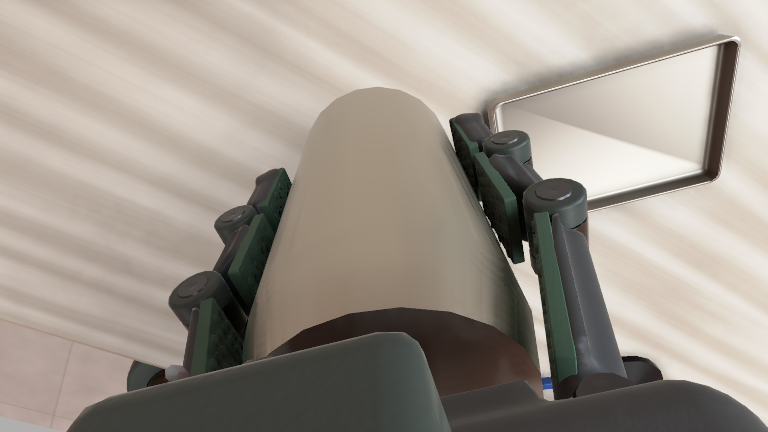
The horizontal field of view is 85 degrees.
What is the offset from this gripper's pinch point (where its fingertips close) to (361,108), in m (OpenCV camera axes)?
(-0.005, -0.033, 0.002)

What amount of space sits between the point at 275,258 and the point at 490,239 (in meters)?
0.06

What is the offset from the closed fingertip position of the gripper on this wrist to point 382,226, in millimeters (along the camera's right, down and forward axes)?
(4, 15, -77)

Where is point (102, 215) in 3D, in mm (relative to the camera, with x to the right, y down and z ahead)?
(-250, 0, 371)

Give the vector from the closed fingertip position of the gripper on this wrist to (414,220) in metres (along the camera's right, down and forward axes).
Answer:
(0.011, 0.013, -0.074)

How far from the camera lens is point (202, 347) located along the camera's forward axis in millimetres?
99

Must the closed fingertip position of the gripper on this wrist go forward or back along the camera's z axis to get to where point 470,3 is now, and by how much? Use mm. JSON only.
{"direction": "forward", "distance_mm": 122}

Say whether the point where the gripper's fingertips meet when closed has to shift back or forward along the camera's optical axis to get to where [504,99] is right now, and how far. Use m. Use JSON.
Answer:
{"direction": "forward", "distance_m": 0.142}

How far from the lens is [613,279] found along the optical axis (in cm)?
43.0

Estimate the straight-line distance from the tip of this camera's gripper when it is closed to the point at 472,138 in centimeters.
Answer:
4.4

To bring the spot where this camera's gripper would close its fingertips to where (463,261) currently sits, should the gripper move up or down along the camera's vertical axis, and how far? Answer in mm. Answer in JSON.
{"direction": "down", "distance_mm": 22}

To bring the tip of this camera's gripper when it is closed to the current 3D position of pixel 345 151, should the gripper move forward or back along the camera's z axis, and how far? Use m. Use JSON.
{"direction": "back", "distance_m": 0.034}

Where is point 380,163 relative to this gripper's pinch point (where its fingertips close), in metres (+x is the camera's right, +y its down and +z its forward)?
(0.003, -0.003, -0.047)

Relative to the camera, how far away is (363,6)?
0.29m

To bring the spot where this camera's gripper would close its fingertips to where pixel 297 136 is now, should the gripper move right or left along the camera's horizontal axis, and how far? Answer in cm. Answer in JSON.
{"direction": "left", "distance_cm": 6.6}

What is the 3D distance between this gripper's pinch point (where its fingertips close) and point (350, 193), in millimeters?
62

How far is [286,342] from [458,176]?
0.268 ft

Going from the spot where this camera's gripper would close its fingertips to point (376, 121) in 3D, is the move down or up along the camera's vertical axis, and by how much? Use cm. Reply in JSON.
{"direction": "up", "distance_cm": 2.4}

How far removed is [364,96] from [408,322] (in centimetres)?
13.4

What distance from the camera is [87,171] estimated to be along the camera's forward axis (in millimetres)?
349
